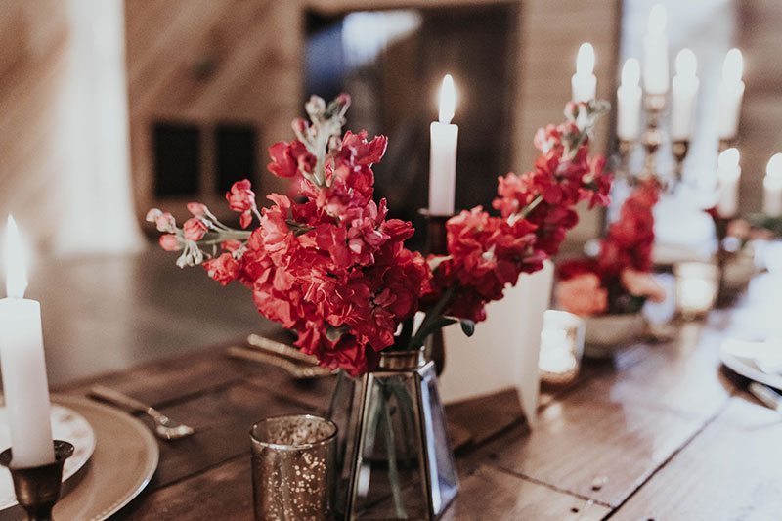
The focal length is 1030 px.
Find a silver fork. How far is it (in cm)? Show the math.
Pixel: (139, 407)
Endpoints: (93, 386), (189, 435)
Span in the image = sqrt((189 - 93)^2 + (435 - 386)^2) = 108 px
Real span: about 10.5 cm
Depth = focal length * real span / span in the image = 1030 * 10.5 / 108 = 100.1 cm
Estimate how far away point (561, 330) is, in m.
1.164
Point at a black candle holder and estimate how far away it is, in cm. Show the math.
Pixel: (436, 248)
Endpoints: (436, 215), (438, 375)
Span in the image = sqrt((438 - 436)^2 + (375 - 215)^2) = 160 px
Real span: about 13.7 cm
Depth = focal length * real span / span in the image = 1030 * 13.7 / 160 = 88.2 cm
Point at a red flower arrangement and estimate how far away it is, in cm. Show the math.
Pixel: (367, 250)
Endpoints: (179, 262), (605, 203)
Span in the image = sqrt((605 - 179)^2 + (262 - 203)^2) = 430 px
Real span: about 32.7 cm
Depth = focal length * real span / span in the image = 1030 * 32.7 / 430 = 78.3 cm
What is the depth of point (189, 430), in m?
0.988
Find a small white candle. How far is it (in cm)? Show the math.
Pixel: (444, 153)
Endpoints: (440, 214), (448, 74)
Span in the image = sqrt((448 - 440)^2 + (214 - 74)^2) = 140 px
Real span: about 11.6 cm
Depth = focal length * real span / span in the image = 1030 * 11.6 / 140 = 85.3 cm
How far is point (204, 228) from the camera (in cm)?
78.8
